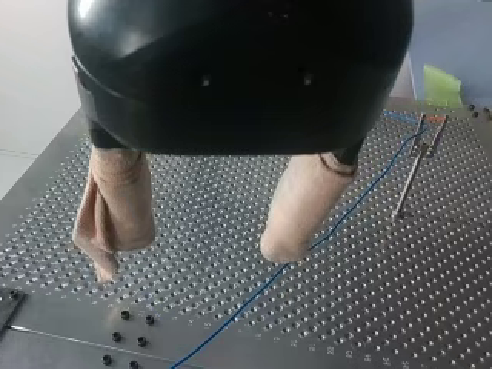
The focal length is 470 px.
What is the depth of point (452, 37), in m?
1.18
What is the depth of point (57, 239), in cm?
66.2
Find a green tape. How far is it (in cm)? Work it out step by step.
Position in the image: (443, 83)
Edges: (443, 71), (443, 105)
Apparent span = 105 - 71 = 34 px
Physical span ≈ 7.2 cm
Distance = focal length * physical span / apparent span = 470 * 7.2 / 34 = 99.5 cm
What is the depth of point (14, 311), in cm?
56.2
